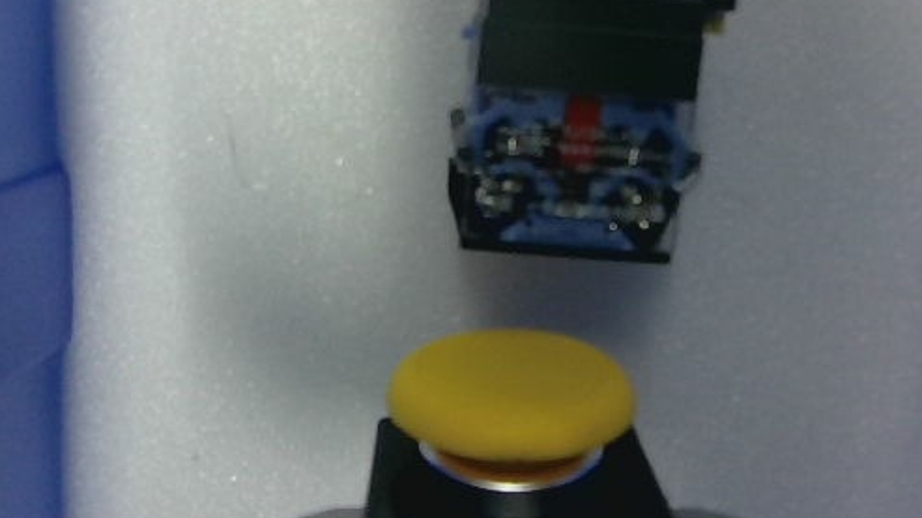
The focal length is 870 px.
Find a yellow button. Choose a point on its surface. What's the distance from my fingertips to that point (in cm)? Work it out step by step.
Where the fingertips would meet: at (517, 469), depth ≈ 16.0 cm
Yellow button: at (513, 397), depth ≈ 14.1 cm
Ahead = object depth - fingertip depth = 14.1 - 16.0 = -1.9 cm
Right of the fingertips ≈ -0.2 cm
Down from the fingertips ≈ -1.9 cm
Distance = √(ahead² + right² + down²) = √((-1.9)² + (-0.2)² + (-1.9)²) = 2.7 cm
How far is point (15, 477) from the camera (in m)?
0.148
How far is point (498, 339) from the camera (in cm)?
16.0
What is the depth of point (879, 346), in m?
0.163
